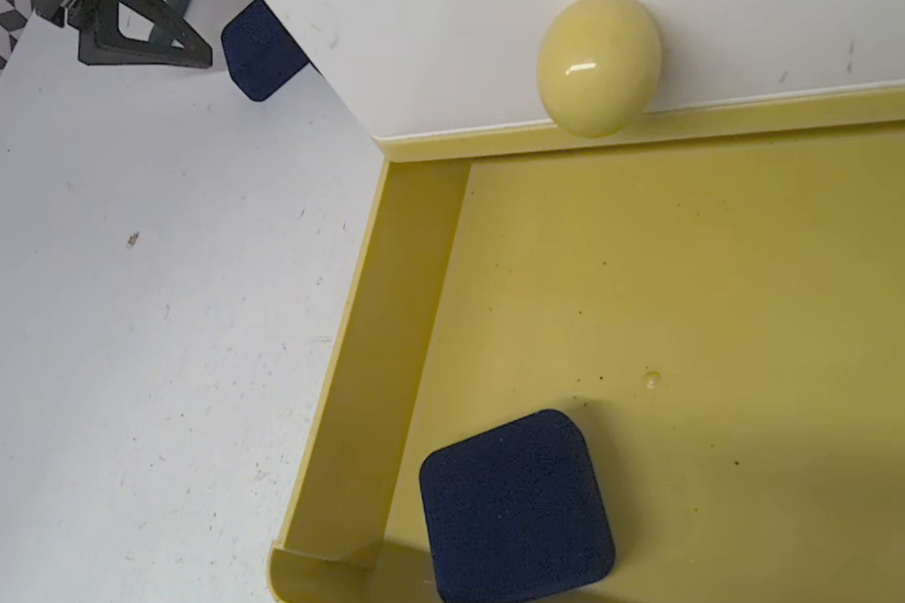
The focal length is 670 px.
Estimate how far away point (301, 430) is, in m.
0.30
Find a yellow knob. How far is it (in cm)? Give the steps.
Position in the image: (600, 57)
Edges: (539, 54), (659, 74)
Size in the image = √((659 - 539)² + (74 - 54)²) = 122 px
Physical size ≈ 2.7 cm
Distance from the camera = focal length · physical size / size in the image = 670 · 2.7 / 122 = 14.8 cm
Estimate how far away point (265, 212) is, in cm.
36.9
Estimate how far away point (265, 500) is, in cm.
30.1
